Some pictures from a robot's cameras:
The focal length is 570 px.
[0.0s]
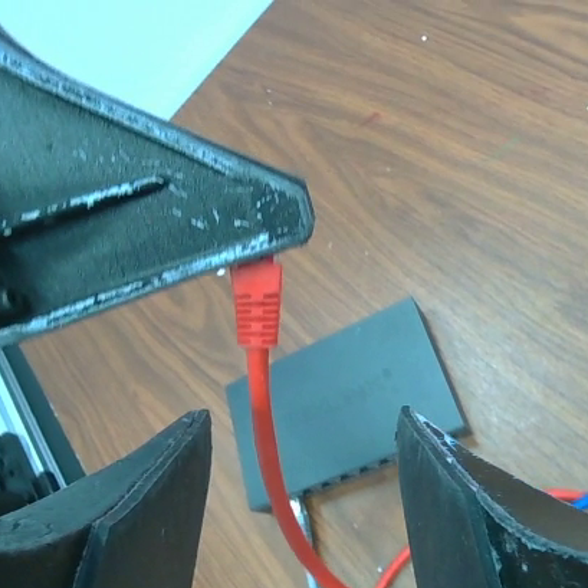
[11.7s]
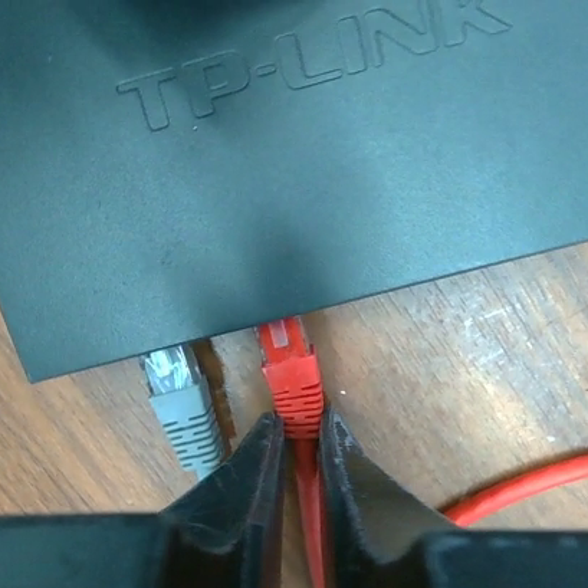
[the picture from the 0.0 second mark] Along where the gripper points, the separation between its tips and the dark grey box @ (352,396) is 14.4 cm.
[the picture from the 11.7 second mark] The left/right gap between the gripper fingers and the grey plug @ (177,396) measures 3.0 cm to the left.
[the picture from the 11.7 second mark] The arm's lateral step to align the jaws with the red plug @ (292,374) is 0.2 cm to the left.
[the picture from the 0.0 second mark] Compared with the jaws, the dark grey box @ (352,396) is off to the right.
